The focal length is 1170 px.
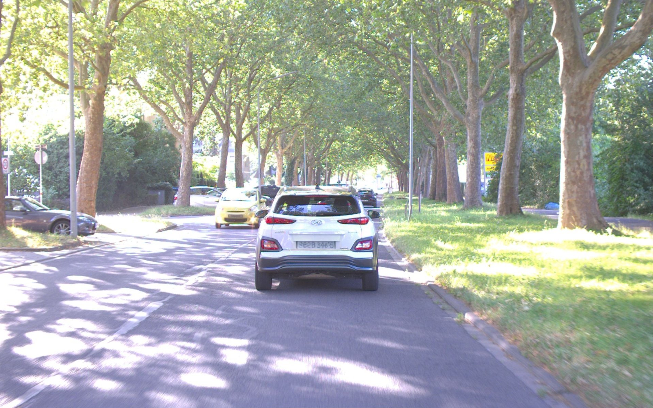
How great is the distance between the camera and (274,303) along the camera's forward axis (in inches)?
610

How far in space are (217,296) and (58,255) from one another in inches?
387

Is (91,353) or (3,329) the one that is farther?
(3,329)

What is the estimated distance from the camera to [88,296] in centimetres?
1631

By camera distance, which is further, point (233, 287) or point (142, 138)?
point (142, 138)

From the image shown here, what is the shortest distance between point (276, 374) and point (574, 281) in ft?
24.9

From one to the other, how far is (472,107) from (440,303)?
4266 cm

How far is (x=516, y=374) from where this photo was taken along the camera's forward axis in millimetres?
9618

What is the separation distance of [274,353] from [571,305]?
11.1 feet

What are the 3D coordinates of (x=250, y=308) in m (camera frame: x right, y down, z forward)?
(-0.95, 1.31, 14.78)

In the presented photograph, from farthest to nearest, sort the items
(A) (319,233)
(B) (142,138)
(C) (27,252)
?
(B) (142,138)
(C) (27,252)
(A) (319,233)

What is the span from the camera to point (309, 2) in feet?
171

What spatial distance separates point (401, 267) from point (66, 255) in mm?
7824

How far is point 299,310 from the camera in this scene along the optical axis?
14481mm

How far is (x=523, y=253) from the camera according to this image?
21.8m

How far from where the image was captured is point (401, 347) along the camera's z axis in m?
11.3

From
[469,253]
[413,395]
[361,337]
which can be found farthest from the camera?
[469,253]

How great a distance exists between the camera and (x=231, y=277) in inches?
775

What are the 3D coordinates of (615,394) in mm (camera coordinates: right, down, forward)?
(1982, 1297, 8031)

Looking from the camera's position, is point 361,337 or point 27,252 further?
point 27,252

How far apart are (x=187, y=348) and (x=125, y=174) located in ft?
197

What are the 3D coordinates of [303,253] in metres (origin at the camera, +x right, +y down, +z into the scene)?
(-0.32, 0.68, 16.16)

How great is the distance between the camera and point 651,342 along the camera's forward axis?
9990 mm
